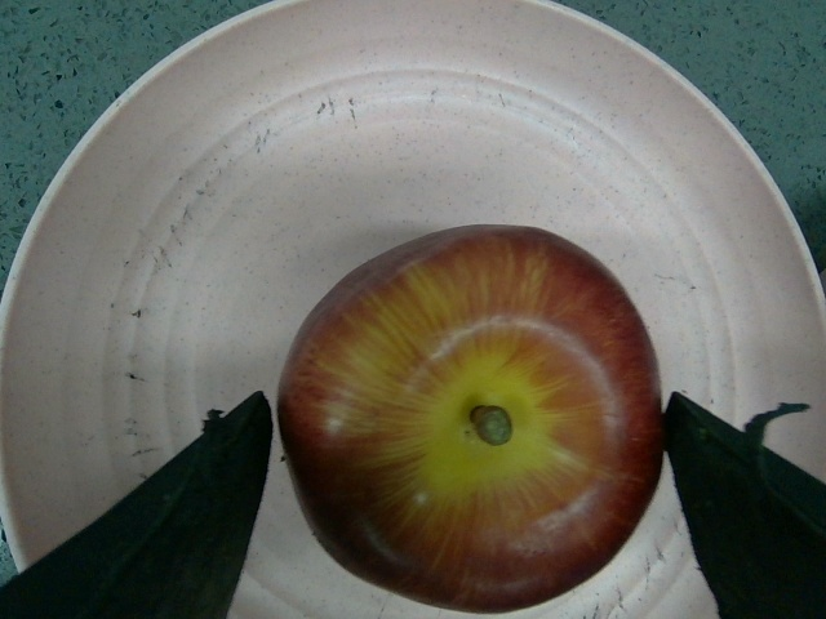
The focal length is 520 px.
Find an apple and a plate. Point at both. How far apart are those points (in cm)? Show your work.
Apple: pixel (471, 413), depth ≈ 8.6 cm
Plate: pixel (316, 134), depth ≈ 16.0 cm
Offset across the image ≈ 8.3 cm
Depth offset = 16.0 - 8.6 = 7.4 cm
Distance = √(offset across the image² + depth offset²) = √(8.3² + 7.4²) = 11.1 cm
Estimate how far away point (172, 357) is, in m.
0.146
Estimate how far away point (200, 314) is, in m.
0.150
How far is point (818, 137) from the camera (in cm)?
19.8
